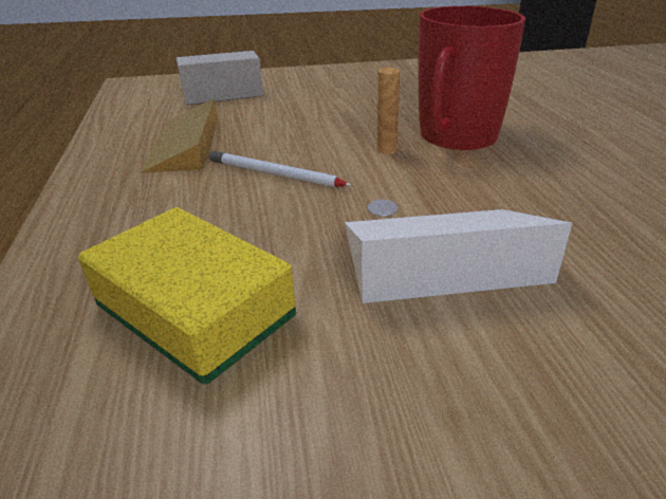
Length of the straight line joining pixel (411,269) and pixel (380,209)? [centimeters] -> 11.1 centimetres
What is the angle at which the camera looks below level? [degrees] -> 36°
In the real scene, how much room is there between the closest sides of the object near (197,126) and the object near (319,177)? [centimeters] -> 0.5 centimetres
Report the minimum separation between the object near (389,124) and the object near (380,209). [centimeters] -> 9.3 centimetres
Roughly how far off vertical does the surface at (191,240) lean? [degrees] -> 90°
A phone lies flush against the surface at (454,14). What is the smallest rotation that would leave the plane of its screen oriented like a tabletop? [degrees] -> 90°
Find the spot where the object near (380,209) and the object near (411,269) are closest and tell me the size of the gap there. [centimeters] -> 0.3 centimetres
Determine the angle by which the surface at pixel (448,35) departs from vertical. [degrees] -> 0°
